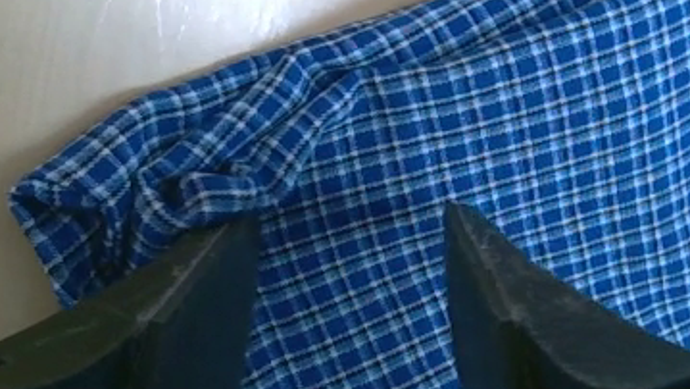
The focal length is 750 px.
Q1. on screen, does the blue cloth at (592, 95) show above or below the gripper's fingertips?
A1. above

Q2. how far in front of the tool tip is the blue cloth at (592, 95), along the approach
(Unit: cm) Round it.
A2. around 4cm

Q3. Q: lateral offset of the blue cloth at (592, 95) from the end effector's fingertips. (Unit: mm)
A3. right by 56mm

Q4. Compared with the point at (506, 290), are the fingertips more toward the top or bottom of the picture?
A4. top

